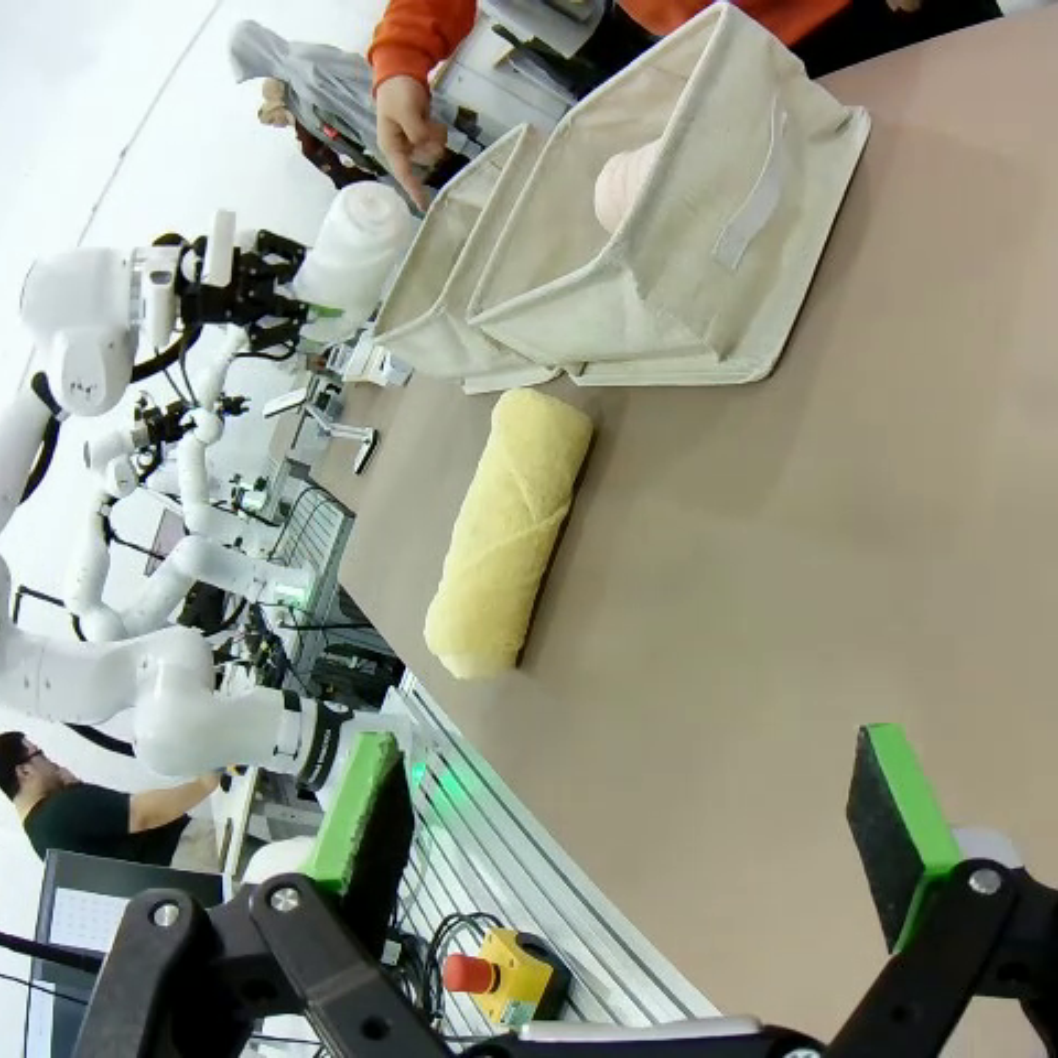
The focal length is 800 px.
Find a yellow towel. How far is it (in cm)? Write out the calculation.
Location: (516, 505)
Edges: (457, 677), (551, 397)
Span in the image = sqrt((551 - 457)^2 + (677 - 397)^2) = 295 px
Actual span ≈ 22.3 cm
Depth = focal length * actual span / span in the image = 800 * 22.3 / 295 = 60.5 cm
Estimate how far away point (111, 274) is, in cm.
63.0
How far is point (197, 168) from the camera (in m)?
3.489
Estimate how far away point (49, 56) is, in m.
2.881
